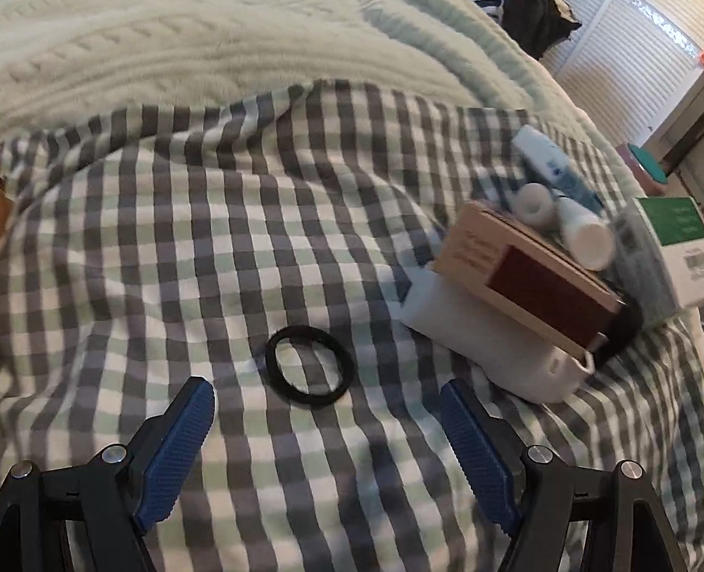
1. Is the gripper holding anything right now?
No, the gripper's fingers are open and nothing is held between them.
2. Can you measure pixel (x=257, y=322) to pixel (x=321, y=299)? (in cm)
3.0 cm
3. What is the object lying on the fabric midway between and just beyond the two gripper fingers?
It is a black ring-shaped band that looks like a hair tie.
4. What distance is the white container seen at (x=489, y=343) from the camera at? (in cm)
14.7 cm
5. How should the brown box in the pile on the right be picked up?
Grip its sides gently and lift straight up.
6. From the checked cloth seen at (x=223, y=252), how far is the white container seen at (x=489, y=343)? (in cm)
12.7 cm
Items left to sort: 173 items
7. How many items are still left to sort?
173 items
